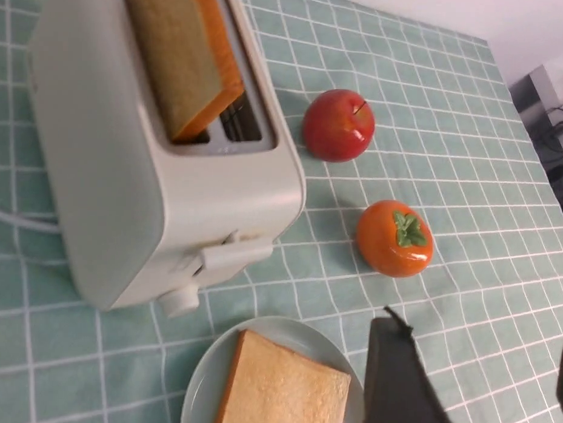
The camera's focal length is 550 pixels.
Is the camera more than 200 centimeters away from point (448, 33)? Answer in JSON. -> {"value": false}
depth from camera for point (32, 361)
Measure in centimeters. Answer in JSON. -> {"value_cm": 39.2}
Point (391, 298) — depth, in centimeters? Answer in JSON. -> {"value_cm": 61.3}
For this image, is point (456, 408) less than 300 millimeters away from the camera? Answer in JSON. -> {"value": false}
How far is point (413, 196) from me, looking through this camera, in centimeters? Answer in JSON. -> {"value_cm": 71.3}
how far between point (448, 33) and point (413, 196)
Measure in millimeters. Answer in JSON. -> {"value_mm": 416}
